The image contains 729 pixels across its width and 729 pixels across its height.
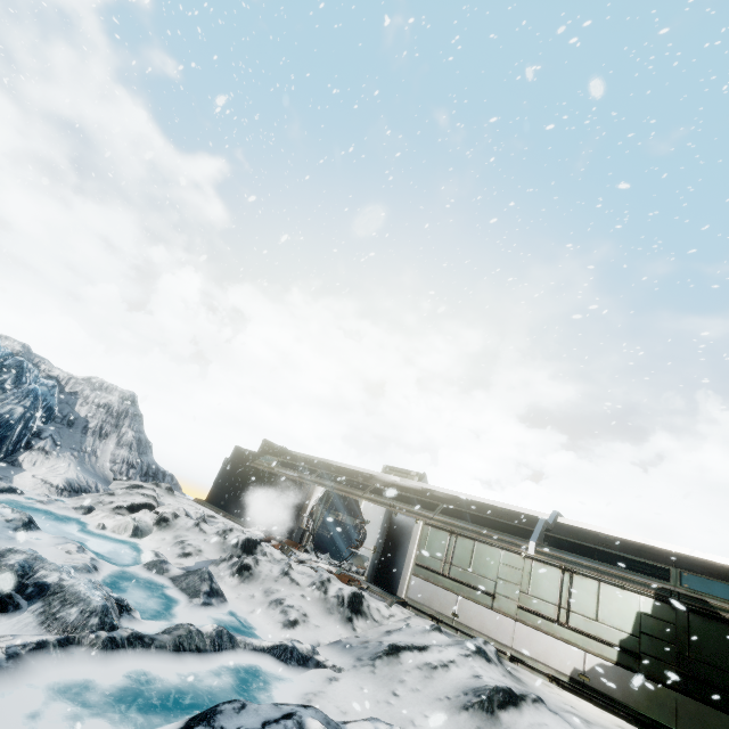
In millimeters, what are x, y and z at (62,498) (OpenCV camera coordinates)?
(-12439, 5505, 14992)

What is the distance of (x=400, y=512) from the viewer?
48.8 feet

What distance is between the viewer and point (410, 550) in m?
13.7

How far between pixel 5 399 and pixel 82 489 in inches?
248

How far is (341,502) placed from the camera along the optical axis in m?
26.6

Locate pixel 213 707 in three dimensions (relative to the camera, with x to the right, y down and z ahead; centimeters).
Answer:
(-208, 474, 503)

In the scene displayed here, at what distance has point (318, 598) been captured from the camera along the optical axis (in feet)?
35.3

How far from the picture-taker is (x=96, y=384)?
908 inches

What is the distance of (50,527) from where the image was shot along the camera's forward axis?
11.9 m

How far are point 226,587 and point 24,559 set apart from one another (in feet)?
17.4

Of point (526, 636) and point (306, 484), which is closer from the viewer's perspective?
point (526, 636)

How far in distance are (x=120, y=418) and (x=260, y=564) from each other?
15.9 meters

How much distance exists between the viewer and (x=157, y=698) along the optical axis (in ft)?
18.7

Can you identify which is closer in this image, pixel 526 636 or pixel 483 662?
pixel 483 662

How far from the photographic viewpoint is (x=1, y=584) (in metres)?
6.01

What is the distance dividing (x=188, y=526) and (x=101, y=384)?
1434cm

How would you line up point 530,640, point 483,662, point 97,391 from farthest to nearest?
point 97,391, point 530,640, point 483,662

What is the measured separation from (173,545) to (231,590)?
11.4 feet

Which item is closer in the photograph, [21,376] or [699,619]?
[699,619]

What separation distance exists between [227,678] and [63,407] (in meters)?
20.6

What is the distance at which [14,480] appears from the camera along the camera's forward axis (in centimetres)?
1452

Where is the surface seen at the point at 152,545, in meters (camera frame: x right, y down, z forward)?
(-7.39, 6.28, 12.68)

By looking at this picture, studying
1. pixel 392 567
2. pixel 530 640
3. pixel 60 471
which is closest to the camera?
pixel 530 640
